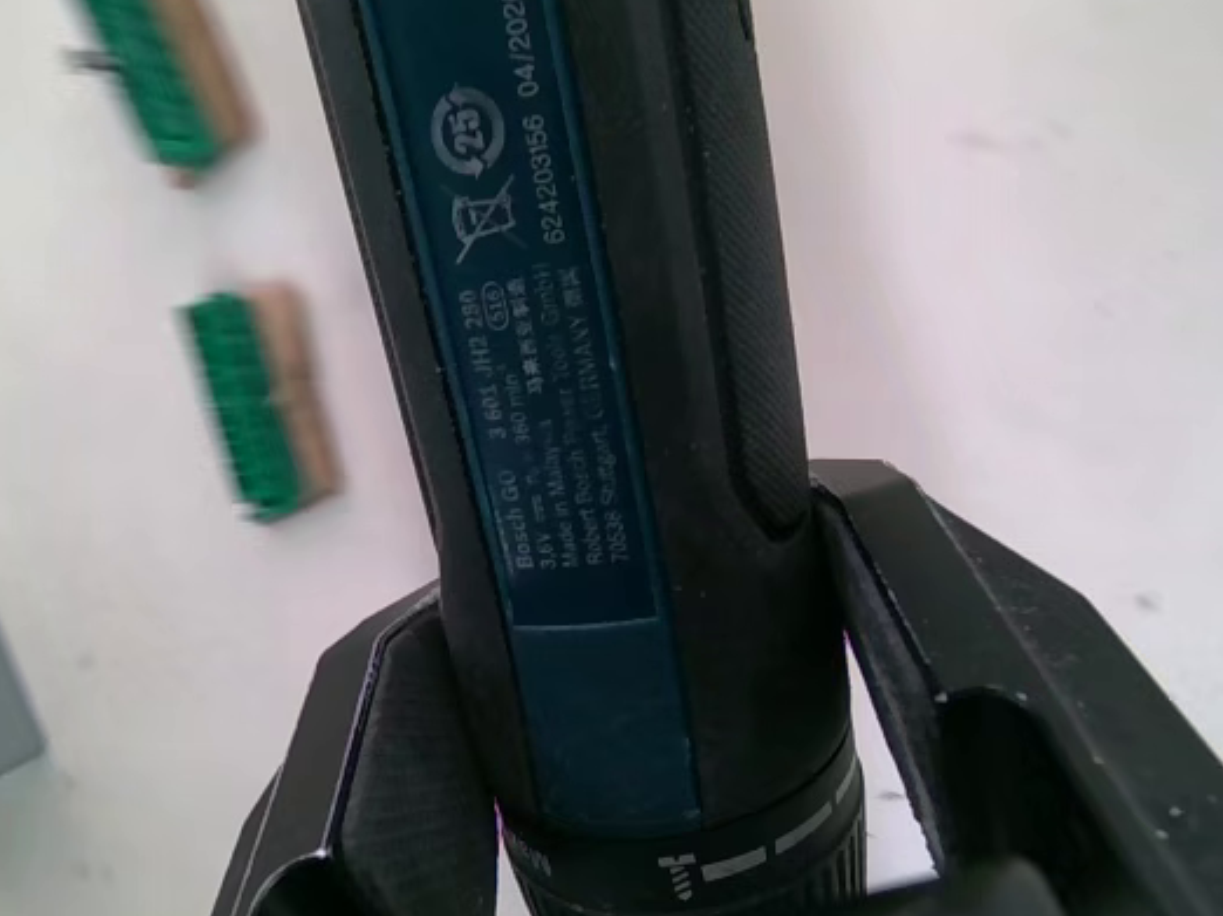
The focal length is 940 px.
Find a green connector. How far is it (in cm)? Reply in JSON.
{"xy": [223, 324], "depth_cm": 17.4}
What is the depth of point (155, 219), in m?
0.19
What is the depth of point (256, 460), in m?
0.18
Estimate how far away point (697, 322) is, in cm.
6.6
